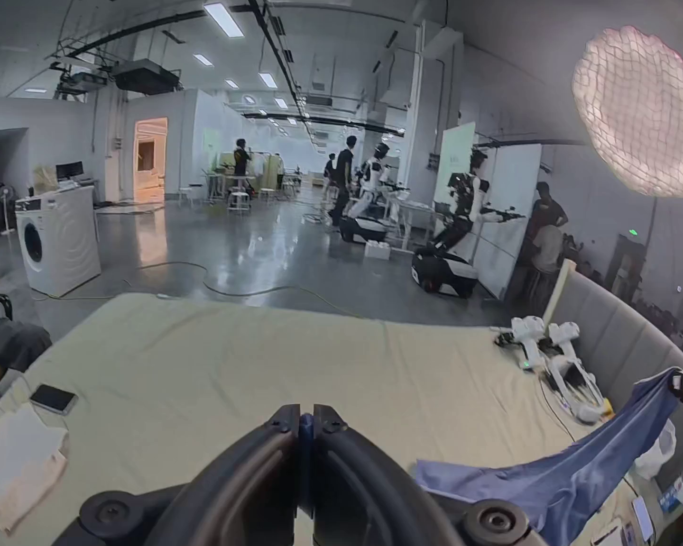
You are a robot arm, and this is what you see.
### Give me the depth of point (409, 411).
Options: 4 feet | 3 feet | 2 feet | 6 feet
2 feet

### Give an estimate of the distance between point (479, 249) and point (267, 124).
Options: 19 feet | 32 feet | 55 feet
19 feet

### Guess how far point (422, 104) is from the lens.
Options: 8 feet | 16 feet
16 feet

